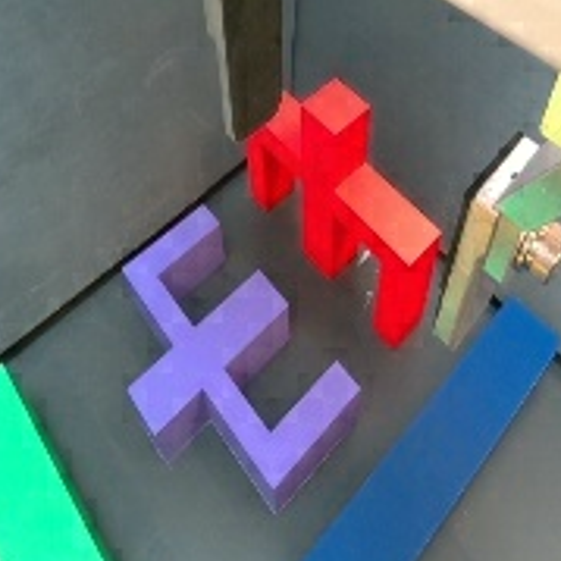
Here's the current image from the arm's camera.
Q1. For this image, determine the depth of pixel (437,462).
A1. 25.1 cm

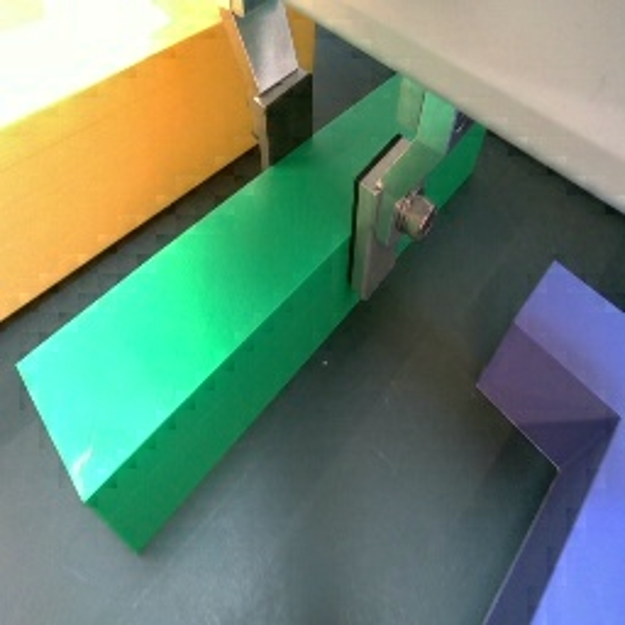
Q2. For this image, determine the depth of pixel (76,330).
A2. 11.3 cm

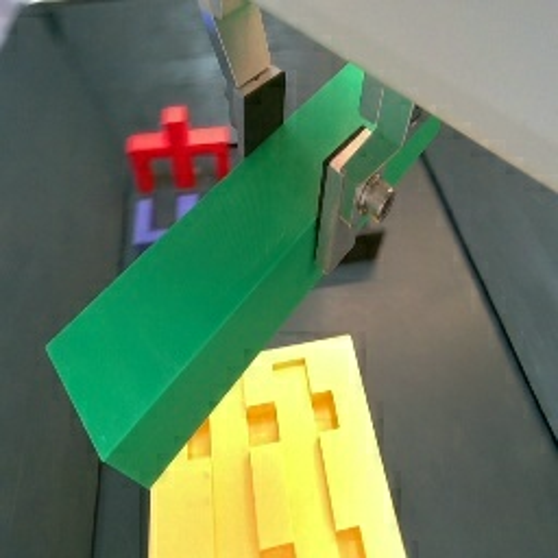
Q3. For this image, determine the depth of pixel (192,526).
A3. 31.5 cm

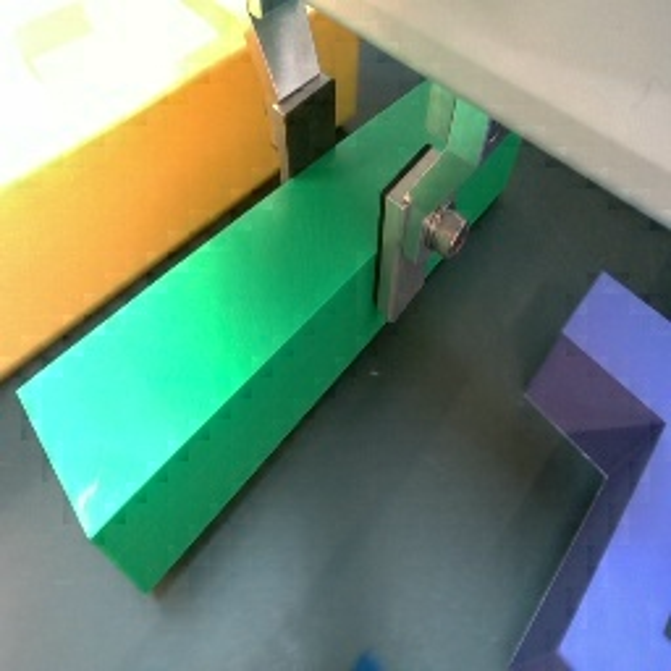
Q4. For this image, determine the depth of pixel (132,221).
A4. 15.8 cm

